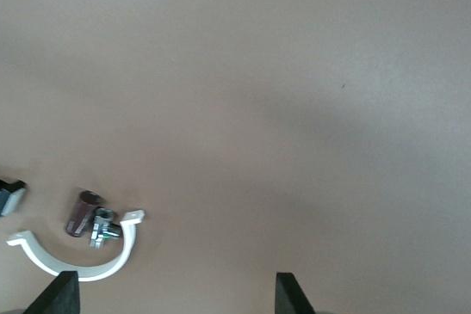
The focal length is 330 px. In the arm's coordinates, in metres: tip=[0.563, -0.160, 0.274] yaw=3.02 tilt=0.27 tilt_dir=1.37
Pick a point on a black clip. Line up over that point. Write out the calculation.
Black clip: pixel (0, 193)
Where the gripper would land: (193, 137)
Gap right in the picture: about -0.257 m
Gap up in the picture: about -0.068 m
Picture right, in the arm's axes = (cos(yaw), sin(yaw)) = (cos(3.02), sin(3.02)) = (-0.993, 0.121)
Picture up, in the arm's axes = (-sin(yaw), cos(yaw)) = (-0.121, -0.993)
Move = gap right * picture right + gap up * picture up = -0.257 * (-0.993, 0.121) + (-0.068) * (-0.121, -0.993) = (0.263, 0.036) m
New position = tip + move = (0.563, -0.160) + (0.263, 0.036) = (0.826, -0.124) m
Distance to move = sqrt(0.263^2 + 0.036^2) = 0.265 m
Lined up to begin with (within 0.02 m)? 0.265 >= 0.02, so no
